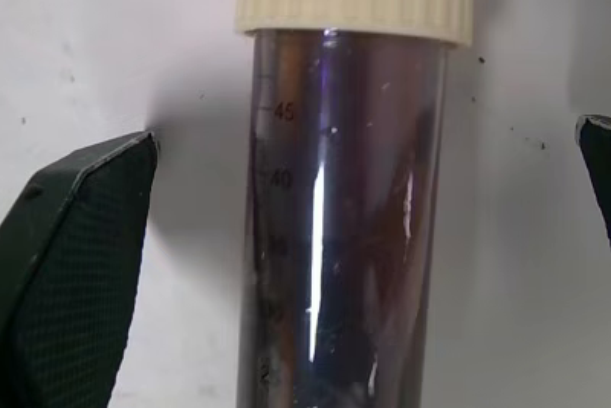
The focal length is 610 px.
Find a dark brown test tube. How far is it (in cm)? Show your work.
Position in the image: (349, 252)
Edges: (246, 208), (434, 209)
Span in pixels = √((434 - 246)² + (209 - 208)²) = 188 px
Real span ≈ 2.5 cm
Depth = focal length · real span / span in pixels = 610 · 2.5 / 188 = 8.1 cm
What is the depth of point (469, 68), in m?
0.101
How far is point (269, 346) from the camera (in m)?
0.079
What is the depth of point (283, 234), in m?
0.077
